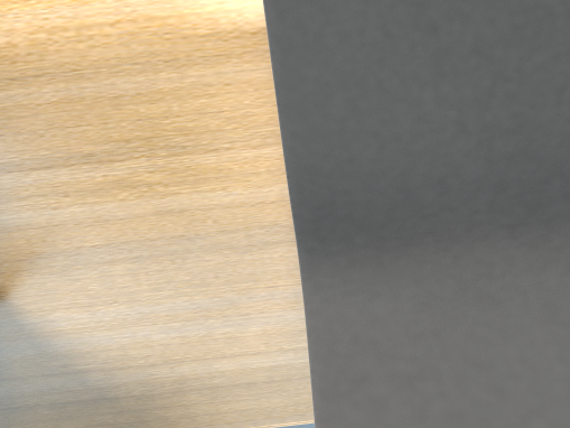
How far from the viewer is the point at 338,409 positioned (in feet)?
4.43

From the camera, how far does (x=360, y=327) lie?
1434mm

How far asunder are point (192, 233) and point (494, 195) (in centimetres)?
44

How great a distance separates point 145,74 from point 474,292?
56 cm

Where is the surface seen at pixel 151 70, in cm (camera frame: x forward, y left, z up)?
(131, 17, 18)

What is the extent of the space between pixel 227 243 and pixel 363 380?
287mm

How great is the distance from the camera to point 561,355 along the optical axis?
1.37 meters

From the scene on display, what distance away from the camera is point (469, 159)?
51.8 inches

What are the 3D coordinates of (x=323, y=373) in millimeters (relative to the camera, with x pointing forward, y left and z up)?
(1392, -53, -225)

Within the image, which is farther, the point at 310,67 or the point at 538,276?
the point at 538,276

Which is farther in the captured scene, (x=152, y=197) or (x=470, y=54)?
(x=152, y=197)

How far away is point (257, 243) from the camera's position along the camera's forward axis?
1.48 metres

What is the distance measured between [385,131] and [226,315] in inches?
17.3

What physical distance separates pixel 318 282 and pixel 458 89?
0.37 meters

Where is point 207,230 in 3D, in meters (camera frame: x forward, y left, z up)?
(1.46, 0.11, -0.02)

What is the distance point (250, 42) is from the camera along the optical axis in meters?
1.29

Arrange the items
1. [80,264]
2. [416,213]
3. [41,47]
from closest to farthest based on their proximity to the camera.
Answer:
1. [41,47]
2. [416,213]
3. [80,264]

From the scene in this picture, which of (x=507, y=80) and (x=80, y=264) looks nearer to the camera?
(x=507, y=80)

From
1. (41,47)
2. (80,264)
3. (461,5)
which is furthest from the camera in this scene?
(80,264)

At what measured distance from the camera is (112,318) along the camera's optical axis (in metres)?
1.55

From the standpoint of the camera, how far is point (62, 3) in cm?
128

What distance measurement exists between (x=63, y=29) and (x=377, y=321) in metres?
0.58

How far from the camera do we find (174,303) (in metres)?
1.54
